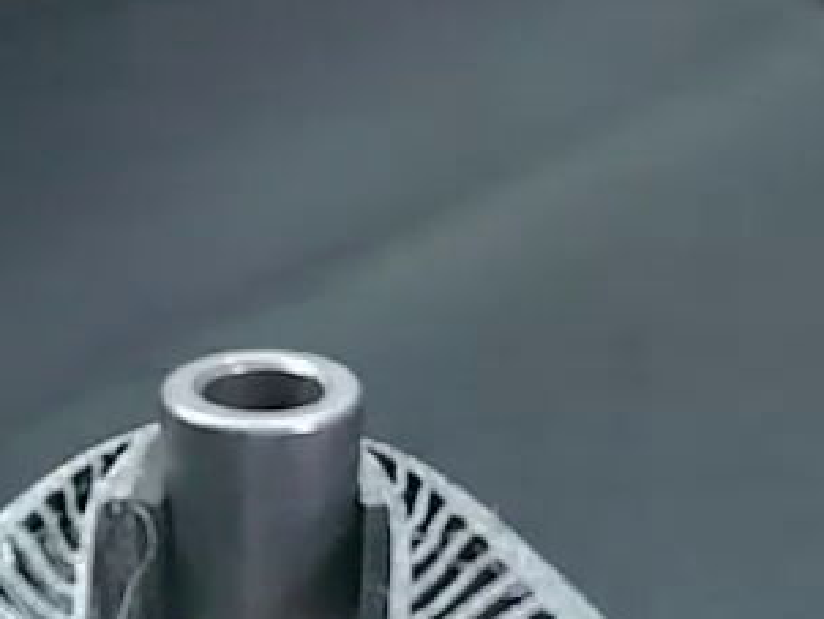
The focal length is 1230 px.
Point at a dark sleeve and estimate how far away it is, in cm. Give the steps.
Pixel: (257, 582)
Edge pixels: (160, 557), (359, 560)
Span in the image = sqrt((359 - 160)^2 + (560 - 557)^2) = 199 px
Real span: about 2.0 cm
Depth = focal length * real span / span in the image = 1230 * 2.0 / 199 = 12.4 cm
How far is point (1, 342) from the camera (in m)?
0.397
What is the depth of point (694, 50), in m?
0.507
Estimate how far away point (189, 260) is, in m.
0.422
